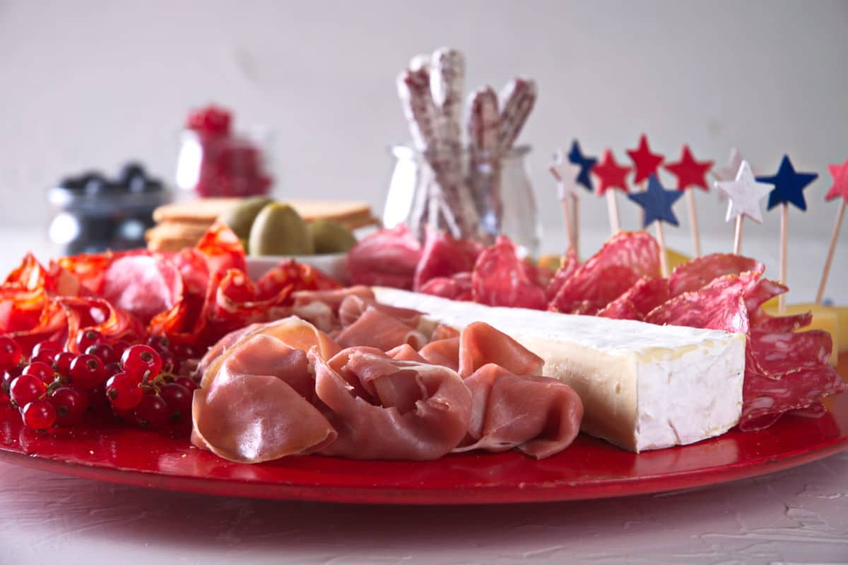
The depth of the jar of blueberries located at 104,210 exceeds that of the folded ham slice located at 393,407 by forty centimetres.
The camera sees the glass jar located at 484,187 at a depth of sixty-five centimetres.
The camera's distance to the wedge of brie cheese located at 618,369 comes out to forty-five centimetres.
The spot at 32,386 appears at a camera distance of forty-seven centimetres.
The spot at 277,288 lies at roughly fifty-eight centimetres from the camera.
The folded ham slice located at 393,407 and the wedge of brie cheese located at 618,369 sit about seven centimetres from each other.
